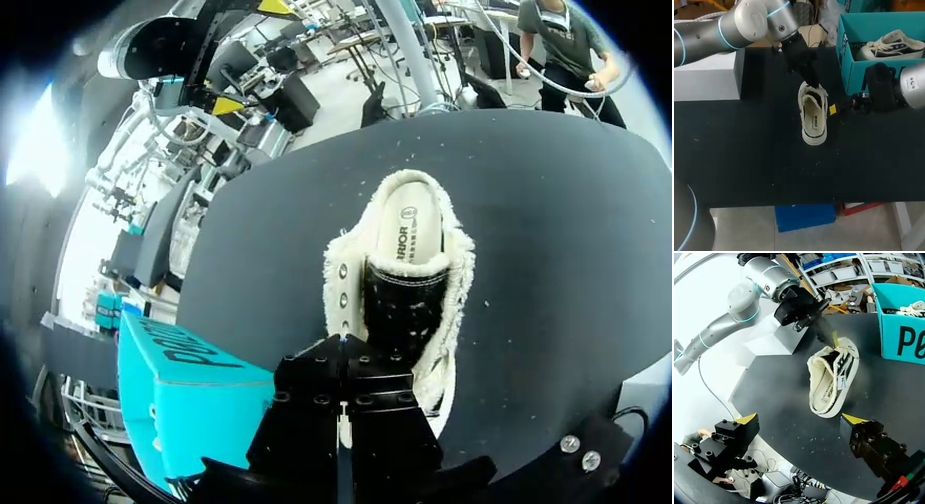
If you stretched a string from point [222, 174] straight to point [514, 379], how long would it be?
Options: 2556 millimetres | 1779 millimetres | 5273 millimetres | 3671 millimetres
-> 2556 millimetres
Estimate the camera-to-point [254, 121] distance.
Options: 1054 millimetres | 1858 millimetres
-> 1858 millimetres
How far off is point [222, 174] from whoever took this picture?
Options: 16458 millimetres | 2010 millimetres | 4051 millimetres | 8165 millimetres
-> 2010 millimetres
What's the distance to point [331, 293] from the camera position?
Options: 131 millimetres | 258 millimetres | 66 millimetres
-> 131 millimetres
